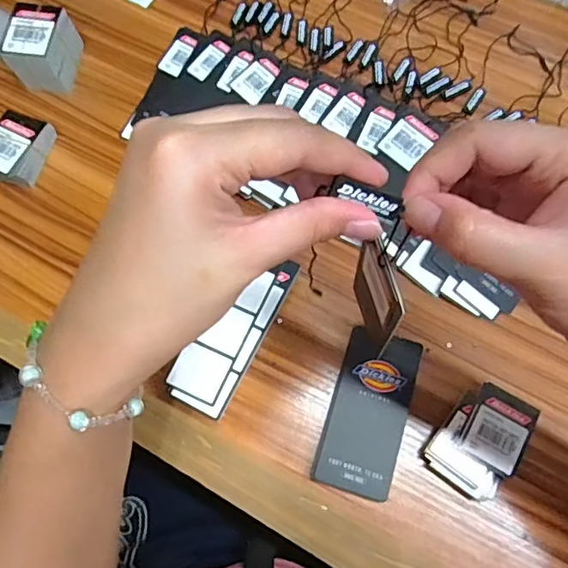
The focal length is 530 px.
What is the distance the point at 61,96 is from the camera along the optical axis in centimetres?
46.1

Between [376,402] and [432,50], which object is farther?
[432,50]

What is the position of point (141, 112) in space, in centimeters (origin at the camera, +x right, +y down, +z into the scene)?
(-12.0, -14.4, 44.8)

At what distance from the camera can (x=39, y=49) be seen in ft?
1.37

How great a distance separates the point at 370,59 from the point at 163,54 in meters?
0.18

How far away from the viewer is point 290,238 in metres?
0.19

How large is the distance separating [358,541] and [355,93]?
335 mm

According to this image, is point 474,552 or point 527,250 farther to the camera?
point 474,552

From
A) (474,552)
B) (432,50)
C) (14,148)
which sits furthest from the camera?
(432,50)

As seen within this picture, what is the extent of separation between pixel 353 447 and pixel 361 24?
364mm

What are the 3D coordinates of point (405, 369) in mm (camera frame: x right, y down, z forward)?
(85, 60, 372)

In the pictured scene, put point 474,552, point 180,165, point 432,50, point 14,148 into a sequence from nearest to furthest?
point 180,165 < point 474,552 < point 14,148 < point 432,50

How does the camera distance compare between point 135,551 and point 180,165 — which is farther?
point 135,551

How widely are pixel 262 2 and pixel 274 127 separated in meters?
0.38

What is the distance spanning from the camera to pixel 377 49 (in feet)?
1.53

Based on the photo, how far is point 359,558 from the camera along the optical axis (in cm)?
34.1

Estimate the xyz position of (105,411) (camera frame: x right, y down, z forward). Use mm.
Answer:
(-65, 46, 192)

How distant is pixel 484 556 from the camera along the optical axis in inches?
13.45

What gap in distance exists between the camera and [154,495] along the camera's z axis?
17.81 inches

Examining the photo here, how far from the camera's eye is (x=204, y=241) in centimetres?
17.2

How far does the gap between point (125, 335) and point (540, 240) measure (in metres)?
0.14

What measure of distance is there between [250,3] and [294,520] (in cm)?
43.6

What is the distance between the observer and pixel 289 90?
440mm
